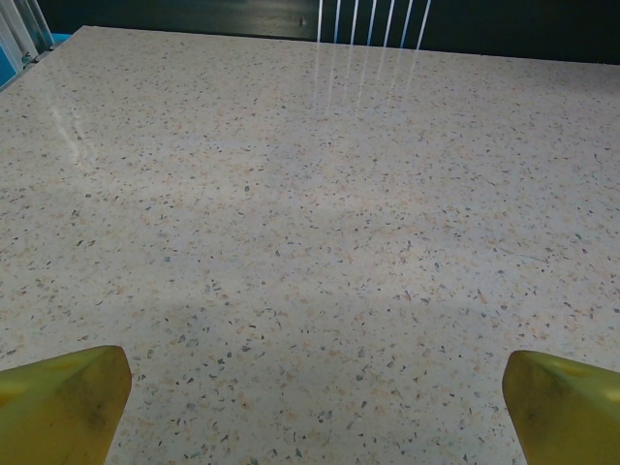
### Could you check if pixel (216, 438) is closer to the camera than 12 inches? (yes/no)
Yes.

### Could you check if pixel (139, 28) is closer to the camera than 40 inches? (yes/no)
Yes.

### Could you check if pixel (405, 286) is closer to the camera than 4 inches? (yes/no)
No.

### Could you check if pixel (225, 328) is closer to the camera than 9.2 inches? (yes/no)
Yes.

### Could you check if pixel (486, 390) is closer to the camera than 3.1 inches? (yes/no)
No.

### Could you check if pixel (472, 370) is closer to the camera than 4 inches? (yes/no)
No.

